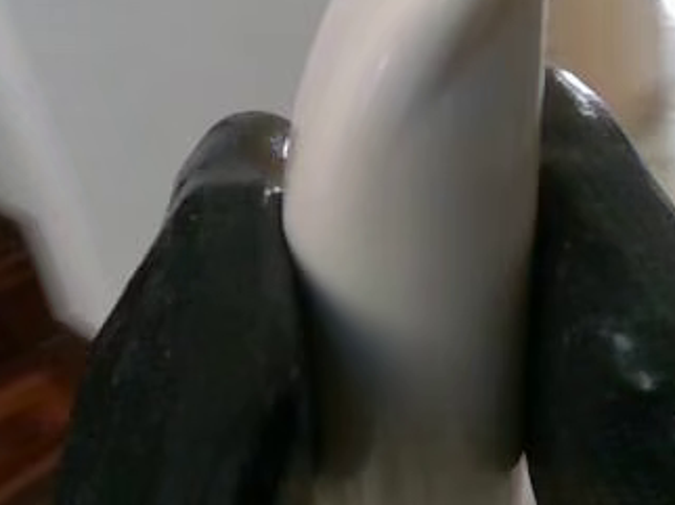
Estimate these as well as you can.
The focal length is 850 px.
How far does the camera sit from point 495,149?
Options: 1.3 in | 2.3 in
2.3 in
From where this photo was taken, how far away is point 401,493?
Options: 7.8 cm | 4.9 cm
7.8 cm
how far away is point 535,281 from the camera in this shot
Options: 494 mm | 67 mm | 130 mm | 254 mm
67 mm
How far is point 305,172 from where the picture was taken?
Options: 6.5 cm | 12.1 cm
6.5 cm
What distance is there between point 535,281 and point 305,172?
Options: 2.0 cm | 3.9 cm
2.0 cm
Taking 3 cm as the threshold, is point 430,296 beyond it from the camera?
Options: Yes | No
Yes
